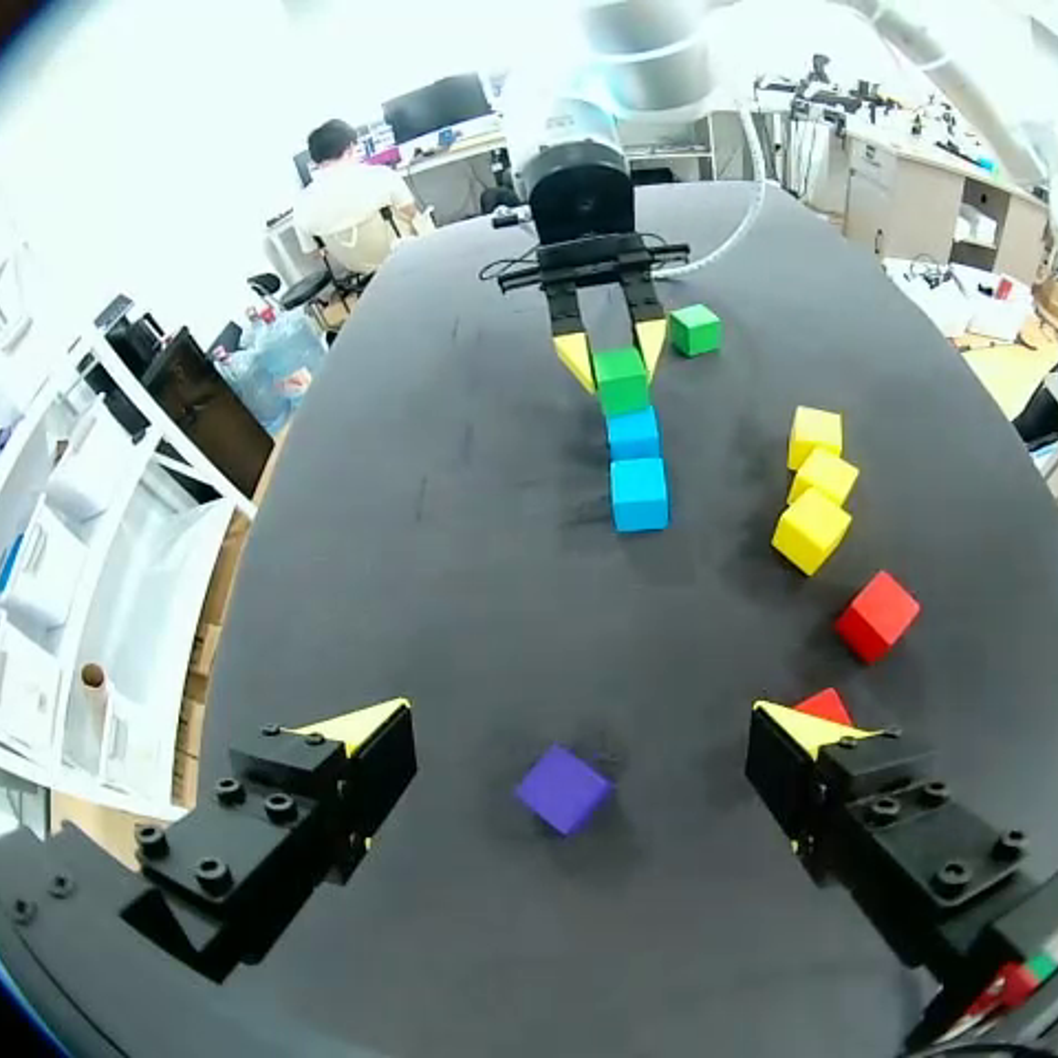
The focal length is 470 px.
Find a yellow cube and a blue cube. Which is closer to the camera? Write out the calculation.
Yellow cube: pixel (810, 530), depth ≈ 22.1 cm
Blue cube: pixel (638, 479), depth ≈ 25.8 cm
Comparison: 22.1 < 25.8
Answer: yellow cube
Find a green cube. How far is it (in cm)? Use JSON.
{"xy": [697, 325], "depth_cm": 32.9}
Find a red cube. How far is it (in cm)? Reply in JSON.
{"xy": [882, 611], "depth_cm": 19.1}
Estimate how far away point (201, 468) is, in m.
1.20
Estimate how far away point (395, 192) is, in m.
1.47
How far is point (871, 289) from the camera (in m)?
0.38
